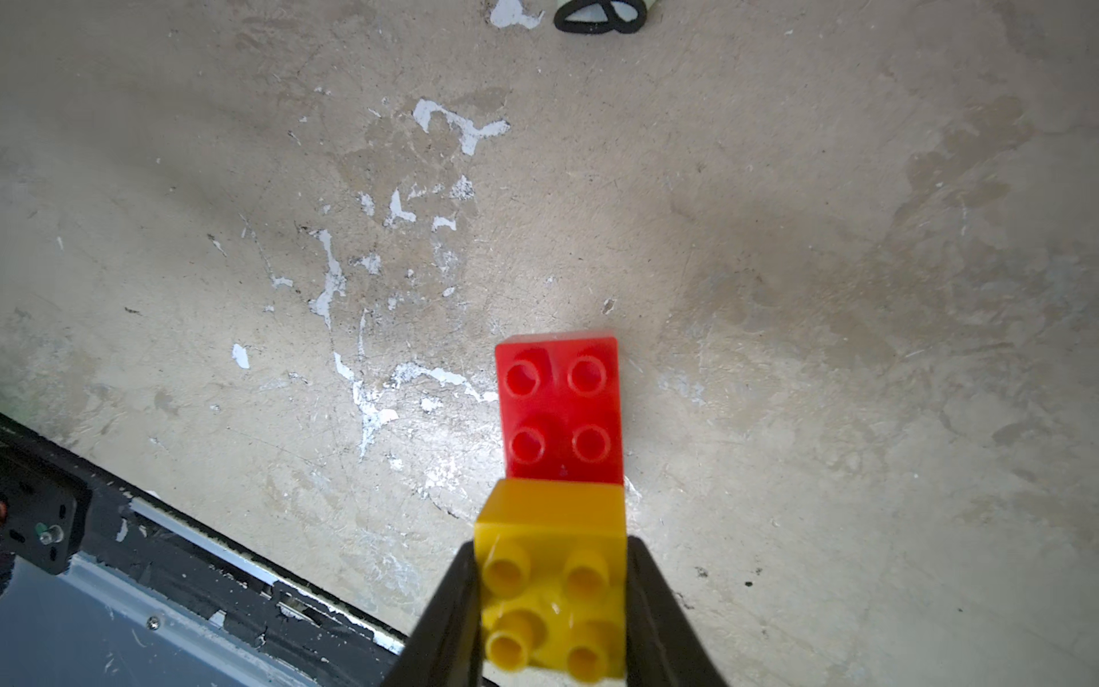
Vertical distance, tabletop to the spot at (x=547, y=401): 13.7 cm
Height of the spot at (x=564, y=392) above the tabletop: 13.7 cm
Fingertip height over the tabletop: 14.6 cm
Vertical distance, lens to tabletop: 23.4 cm
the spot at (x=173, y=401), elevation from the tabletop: 0.0 cm
